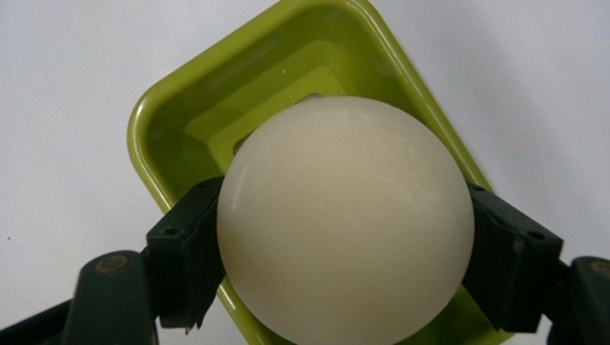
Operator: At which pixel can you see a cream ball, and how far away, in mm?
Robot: (346, 222), 71 millimeters
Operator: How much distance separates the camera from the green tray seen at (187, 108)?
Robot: ~110 millimeters.
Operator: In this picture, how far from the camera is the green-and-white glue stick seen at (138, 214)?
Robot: I don't see a green-and-white glue stick.
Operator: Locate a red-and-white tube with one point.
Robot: This photo doesn't show any red-and-white tube.
